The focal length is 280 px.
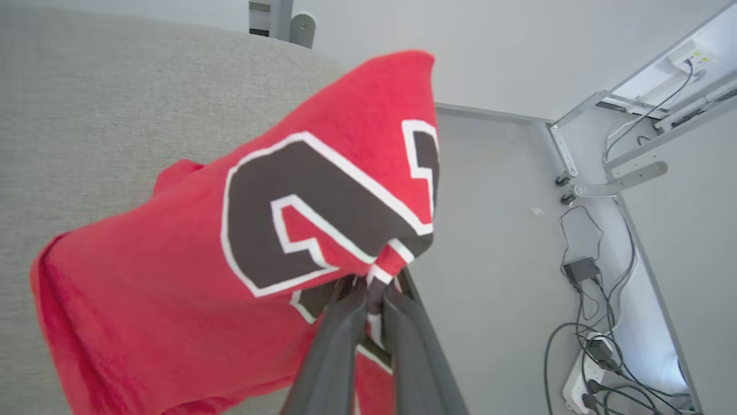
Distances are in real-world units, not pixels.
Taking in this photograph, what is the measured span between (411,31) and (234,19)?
1.164 feet

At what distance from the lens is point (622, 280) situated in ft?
2.55

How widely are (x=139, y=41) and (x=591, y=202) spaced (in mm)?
1113

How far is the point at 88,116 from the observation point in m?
0.24

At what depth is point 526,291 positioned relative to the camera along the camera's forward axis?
0.66m

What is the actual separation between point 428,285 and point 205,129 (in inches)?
19.73

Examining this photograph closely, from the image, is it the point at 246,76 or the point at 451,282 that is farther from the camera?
the point at 451,282

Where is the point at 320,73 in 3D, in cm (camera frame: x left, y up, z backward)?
(6.2, 17.1, -37.1)

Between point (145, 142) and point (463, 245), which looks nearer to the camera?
point (145, 142)

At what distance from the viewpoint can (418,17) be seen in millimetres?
585

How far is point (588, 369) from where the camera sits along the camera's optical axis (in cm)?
63.0

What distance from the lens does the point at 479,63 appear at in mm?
722

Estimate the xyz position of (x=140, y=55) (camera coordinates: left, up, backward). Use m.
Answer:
(0.237, 0.156, -0.288)

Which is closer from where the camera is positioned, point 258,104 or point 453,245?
point 258,104

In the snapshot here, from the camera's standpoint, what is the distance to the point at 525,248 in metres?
0.71

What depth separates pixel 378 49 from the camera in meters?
0.63

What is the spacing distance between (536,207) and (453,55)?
0.46 metres
